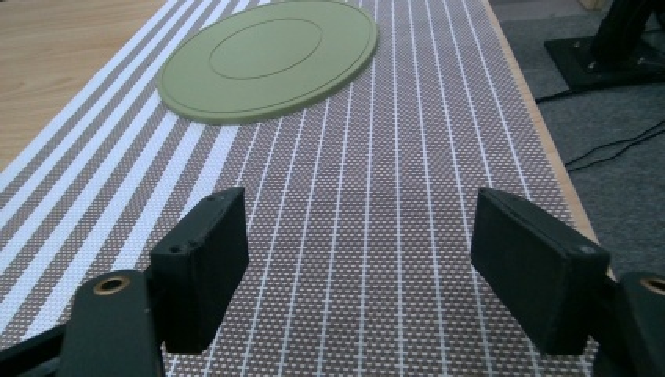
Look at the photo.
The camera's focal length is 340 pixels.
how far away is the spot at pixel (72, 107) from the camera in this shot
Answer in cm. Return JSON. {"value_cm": 24.7}
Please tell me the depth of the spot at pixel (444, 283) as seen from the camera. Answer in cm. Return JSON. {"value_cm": 11.9}
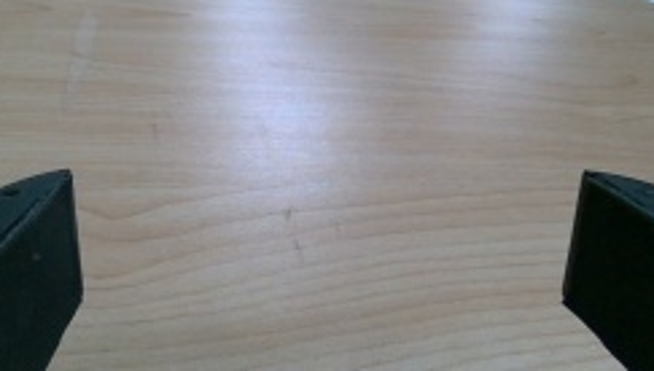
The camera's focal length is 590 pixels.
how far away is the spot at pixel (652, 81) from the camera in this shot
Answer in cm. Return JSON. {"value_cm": 35.0}
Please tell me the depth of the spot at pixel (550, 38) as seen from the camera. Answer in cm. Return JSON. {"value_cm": 37.5}
